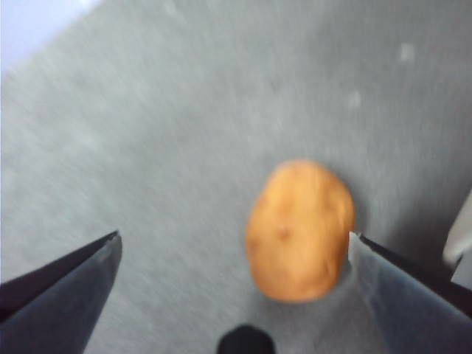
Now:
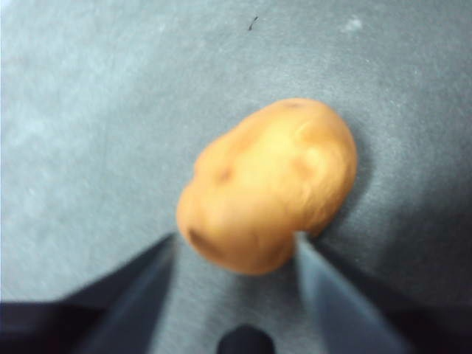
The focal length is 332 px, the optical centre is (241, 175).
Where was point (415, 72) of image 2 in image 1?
[396, 144]
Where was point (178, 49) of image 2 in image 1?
[214, 96]
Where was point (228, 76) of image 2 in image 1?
[253, 125]
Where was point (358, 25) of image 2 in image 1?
[358, 100]
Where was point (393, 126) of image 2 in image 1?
[374, 183]
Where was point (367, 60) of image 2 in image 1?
[361, 129]
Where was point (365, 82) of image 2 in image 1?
[357, 146]
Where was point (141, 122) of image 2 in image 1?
[179, 152]
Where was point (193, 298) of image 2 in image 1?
[210, 295]
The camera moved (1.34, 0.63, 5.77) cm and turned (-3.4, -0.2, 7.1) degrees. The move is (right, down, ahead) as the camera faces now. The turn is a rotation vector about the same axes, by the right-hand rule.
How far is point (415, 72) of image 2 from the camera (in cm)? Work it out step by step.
Match in image 1: (396, 144)
Lens distortion: small
Without the rotation = (396, 144) rotated by (3.4, 0.2, -7.1) degrees = (393, 105)
Shift in y = 105 - 72 = 33 px
Pixels from centre = 105 - 175 = -70 px
Depth = (focal length * move down - pixels from centre * move ahead) / shift = (332 * 0.63 - (-70) * 5.77) / 33 = (209.16 - (-403.9)) / 33 = 613.06 / 33 = 18.6 cm
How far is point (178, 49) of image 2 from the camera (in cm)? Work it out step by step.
Match in image 1: (214, 96)
Lens distortion: small
Without the rotation = (214, 96) rotated by (3.4, 0.2, -7.1) degrees = (204, 79)
Shift in y = 79 - 49 = 30 px
Pixels from centre = 79 - 175 = -96 px
Depth = (focal length * move down - pixels from centre * move ahead) / shift = (332 * 0.63 - (-96) * 5.77) / 30 = (209.16 - (-553.92)) / 30 = 763.08 / 30 = 25.4 cm
